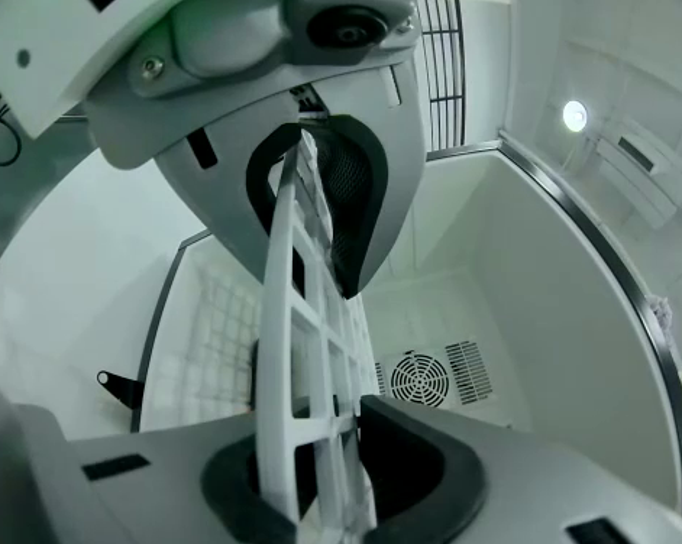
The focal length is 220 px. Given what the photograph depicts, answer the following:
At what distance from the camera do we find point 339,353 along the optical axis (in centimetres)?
10.8

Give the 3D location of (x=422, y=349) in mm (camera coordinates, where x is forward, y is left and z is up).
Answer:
(299, -121, -114)

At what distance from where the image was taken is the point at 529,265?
18.6 centimetres

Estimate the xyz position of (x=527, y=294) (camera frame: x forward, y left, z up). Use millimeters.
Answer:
(197, -209, -21)

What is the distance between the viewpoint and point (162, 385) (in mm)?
169

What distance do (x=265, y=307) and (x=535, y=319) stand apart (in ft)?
0.887

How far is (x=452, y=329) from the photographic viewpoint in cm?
30.3

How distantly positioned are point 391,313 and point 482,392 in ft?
0.600

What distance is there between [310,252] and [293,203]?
25 mm

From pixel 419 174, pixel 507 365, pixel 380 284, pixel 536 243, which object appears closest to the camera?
pixel 419 174

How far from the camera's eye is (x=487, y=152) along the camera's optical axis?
0.204 m

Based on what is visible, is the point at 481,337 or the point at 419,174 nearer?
the point at 419,174

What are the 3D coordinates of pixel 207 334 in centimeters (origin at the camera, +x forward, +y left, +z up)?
(25.1, 17.3, -7.8)

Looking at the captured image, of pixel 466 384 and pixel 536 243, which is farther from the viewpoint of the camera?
pixel 466 384

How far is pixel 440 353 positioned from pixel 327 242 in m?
0.265

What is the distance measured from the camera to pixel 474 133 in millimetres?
3840

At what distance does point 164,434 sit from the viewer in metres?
0.047

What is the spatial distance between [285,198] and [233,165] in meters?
0.028

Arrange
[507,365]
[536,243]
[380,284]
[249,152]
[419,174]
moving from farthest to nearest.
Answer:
1. [380,284]
2. [507,365]
3. [536,243]
4. [419,174]
5. [249,152]

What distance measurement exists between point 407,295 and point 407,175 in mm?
287

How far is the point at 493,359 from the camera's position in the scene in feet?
0.848

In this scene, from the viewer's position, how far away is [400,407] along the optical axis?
0.081 meters

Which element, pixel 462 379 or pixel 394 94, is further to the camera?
pixel 462 379
